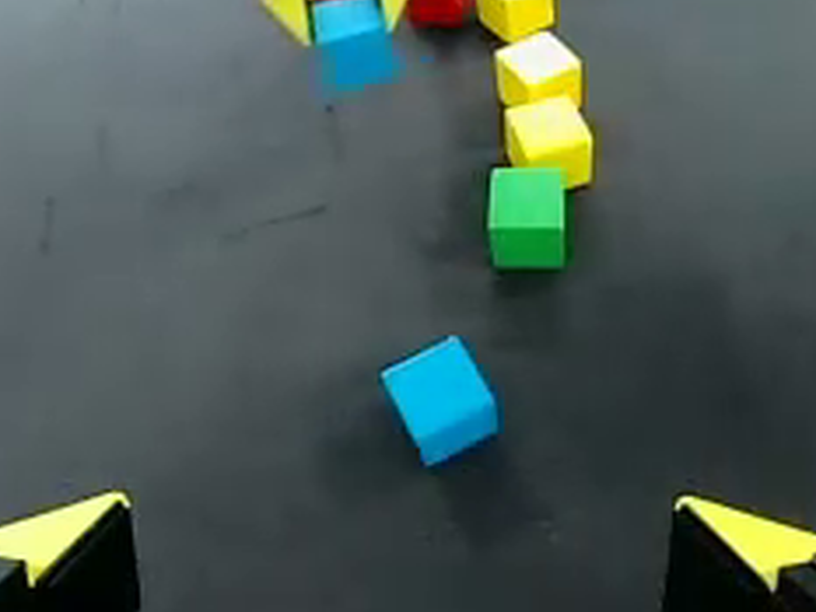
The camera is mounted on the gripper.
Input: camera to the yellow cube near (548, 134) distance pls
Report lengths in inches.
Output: 12.1 in
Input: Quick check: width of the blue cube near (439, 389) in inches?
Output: 1.2 in
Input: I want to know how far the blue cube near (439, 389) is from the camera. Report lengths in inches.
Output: 9.8 in
